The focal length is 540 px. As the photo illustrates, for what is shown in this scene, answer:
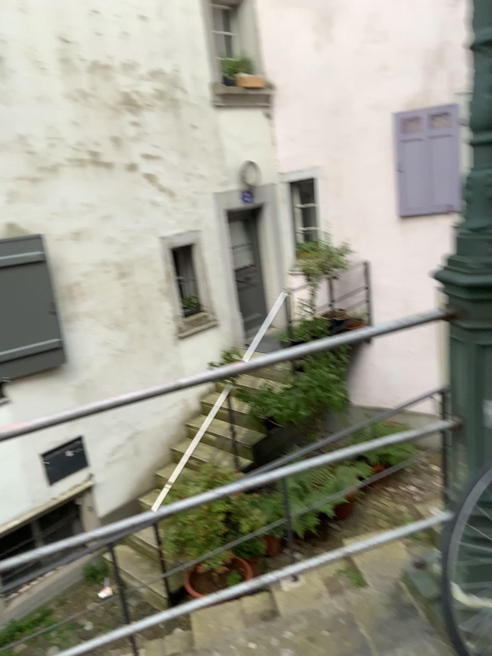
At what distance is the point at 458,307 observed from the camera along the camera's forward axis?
136 cm

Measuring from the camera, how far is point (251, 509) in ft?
14.8

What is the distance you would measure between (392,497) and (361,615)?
7.87ft

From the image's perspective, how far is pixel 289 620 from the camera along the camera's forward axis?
5.69ft

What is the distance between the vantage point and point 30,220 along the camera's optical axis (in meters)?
4.88

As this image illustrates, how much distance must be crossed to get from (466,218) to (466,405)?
1.61 ft

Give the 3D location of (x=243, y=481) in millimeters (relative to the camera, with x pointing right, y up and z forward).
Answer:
(-11, -466, 1626)

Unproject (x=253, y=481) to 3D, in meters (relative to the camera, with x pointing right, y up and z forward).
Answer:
(0.02, -0.46, 1.59)

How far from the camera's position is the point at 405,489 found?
160 inches

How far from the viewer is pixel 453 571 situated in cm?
165

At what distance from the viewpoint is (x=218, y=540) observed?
420 cm

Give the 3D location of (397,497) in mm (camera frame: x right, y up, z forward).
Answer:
(1084, -1234, 3922)

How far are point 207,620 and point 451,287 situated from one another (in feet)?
9.39

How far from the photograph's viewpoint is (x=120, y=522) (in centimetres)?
144

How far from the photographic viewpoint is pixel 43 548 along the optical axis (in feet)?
4.28
